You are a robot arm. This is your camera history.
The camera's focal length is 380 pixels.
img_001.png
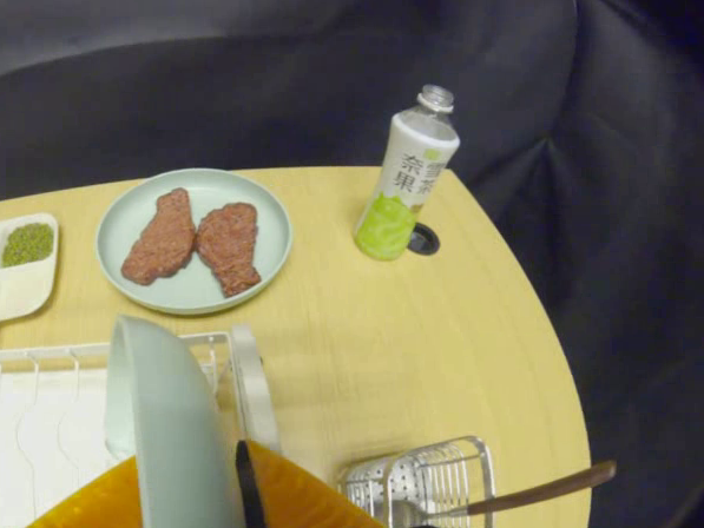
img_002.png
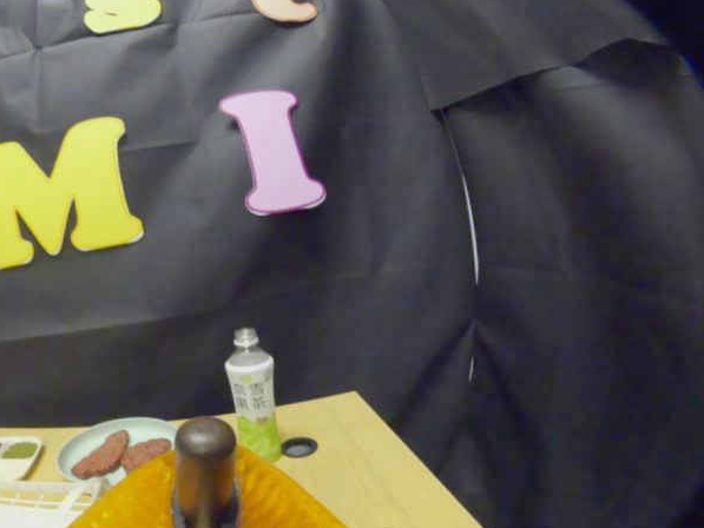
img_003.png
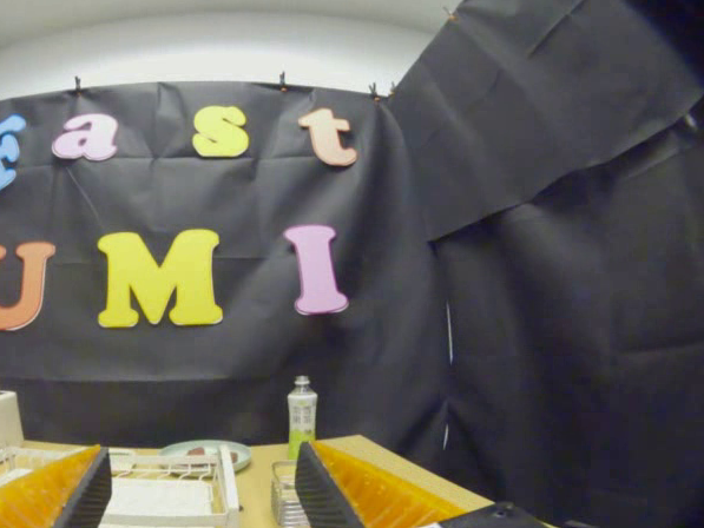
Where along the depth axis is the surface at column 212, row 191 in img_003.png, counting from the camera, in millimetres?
1116 mm
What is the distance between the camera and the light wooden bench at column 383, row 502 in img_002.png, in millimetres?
362 mm
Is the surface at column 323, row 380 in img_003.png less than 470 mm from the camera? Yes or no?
no
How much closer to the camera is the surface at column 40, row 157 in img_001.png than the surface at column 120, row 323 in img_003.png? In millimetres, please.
459 mm
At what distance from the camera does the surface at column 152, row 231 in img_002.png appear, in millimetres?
662 mm
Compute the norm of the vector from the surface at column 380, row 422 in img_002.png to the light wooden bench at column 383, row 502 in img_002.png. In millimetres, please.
207 mm
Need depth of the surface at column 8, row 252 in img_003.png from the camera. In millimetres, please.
762 mm
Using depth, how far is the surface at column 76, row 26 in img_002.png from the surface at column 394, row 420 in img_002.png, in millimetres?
1381 mm
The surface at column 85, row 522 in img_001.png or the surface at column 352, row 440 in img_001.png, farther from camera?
the surface at column 352, row 440 in img_001.png
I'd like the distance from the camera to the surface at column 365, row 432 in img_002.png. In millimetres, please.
540 mm
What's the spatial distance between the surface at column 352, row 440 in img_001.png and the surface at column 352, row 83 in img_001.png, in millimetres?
568 mm
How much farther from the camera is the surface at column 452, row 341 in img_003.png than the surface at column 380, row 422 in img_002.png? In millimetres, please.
637 mm
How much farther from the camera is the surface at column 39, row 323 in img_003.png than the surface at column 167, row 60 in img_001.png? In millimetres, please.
351 mm
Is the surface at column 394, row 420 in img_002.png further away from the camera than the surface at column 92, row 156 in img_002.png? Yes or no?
yes
